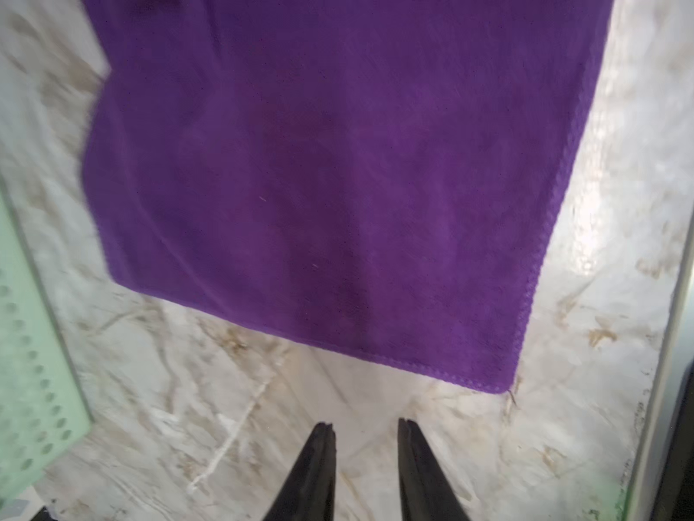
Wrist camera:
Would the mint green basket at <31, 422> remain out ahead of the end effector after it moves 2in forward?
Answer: Yes.
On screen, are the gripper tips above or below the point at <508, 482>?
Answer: The gripper tips appear above the point at <508, 482> in the picture.
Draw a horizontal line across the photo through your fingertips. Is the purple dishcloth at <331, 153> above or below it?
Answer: The purple dishcloth at <331, 153> appears above the fingertips in the photo.
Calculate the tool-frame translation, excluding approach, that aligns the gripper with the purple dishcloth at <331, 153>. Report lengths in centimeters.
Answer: Move 1.8cm left and 7.1cm up.
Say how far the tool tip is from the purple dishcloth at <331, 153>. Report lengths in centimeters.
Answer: Estimated at 11.2cm.
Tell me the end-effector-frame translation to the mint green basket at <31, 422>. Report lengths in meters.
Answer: Move 0.293m left, 0.136m down and 0.106m forward.
